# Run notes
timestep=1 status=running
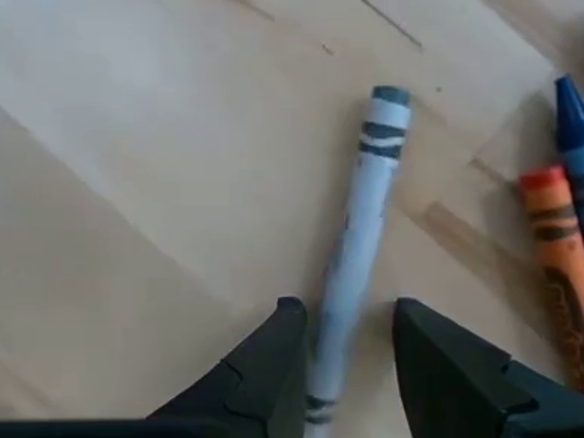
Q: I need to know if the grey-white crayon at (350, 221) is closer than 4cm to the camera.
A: no
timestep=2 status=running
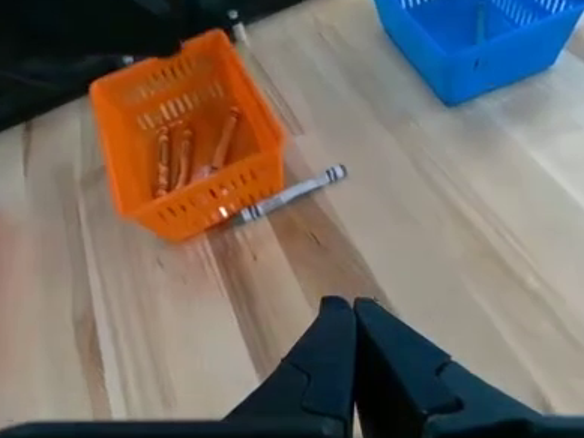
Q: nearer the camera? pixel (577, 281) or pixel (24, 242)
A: Pixel (577, 281) is closest.
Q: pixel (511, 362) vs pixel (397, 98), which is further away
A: That would be pixel (397, 98).
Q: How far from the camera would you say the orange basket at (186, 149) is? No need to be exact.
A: 40cm from the camera.
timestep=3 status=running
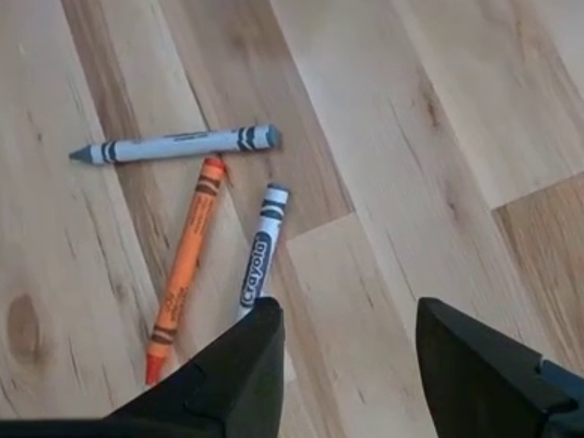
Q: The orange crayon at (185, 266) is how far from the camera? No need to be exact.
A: The depth is 19cm.
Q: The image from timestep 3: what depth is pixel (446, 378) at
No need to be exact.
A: Its depth is about 8cm.
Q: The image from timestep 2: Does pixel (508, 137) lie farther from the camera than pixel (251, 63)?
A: no
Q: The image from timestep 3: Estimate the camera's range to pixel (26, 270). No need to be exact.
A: Approximately 22cm.
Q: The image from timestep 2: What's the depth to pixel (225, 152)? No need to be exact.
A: The camera is 39cm from pixel (225, 152).
